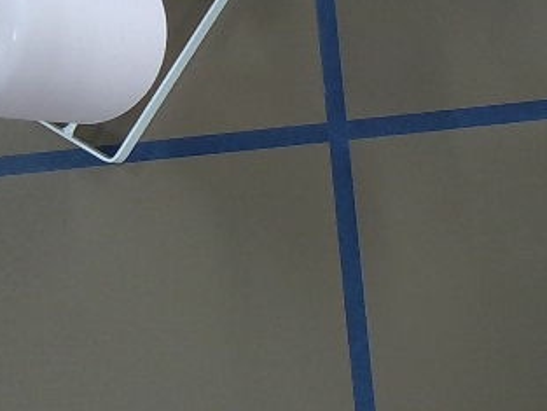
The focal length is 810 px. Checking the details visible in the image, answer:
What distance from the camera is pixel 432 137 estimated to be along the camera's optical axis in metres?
0.398

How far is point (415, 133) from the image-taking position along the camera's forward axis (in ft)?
1.310

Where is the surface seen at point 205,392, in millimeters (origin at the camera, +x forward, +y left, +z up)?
(411, 32, -90)

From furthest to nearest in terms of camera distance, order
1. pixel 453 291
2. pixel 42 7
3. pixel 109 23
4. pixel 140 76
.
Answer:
1. pixel 453 291
2. pixel 140 76
3. pixel 109 23
4. pixel 42 7

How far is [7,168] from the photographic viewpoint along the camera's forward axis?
423 mm

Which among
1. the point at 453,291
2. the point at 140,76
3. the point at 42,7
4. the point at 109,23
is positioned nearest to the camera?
the point at 42,7

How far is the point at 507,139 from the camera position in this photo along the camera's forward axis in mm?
394

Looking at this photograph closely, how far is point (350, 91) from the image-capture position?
0.403 meters

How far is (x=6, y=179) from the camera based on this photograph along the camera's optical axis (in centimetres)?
42.3

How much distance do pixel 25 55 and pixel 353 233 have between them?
0.192 m

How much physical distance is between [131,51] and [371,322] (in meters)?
0.180

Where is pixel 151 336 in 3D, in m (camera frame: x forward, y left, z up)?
(0.414, 0.059, -0.063)

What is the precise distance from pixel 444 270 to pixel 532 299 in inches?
1.76

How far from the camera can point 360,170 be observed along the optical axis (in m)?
0.402

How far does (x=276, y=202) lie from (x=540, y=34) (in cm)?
15.7

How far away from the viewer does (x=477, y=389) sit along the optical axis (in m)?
0.395

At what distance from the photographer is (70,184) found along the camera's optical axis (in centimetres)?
41.9

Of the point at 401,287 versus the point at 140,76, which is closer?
the point at 140,76

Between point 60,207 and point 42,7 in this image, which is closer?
point 42,7

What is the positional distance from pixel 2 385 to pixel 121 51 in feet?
0.667

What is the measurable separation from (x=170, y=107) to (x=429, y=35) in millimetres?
135

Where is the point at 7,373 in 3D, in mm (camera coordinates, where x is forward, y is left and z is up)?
(422, 129, -81)

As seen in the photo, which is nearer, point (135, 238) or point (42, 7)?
point (42, 7)
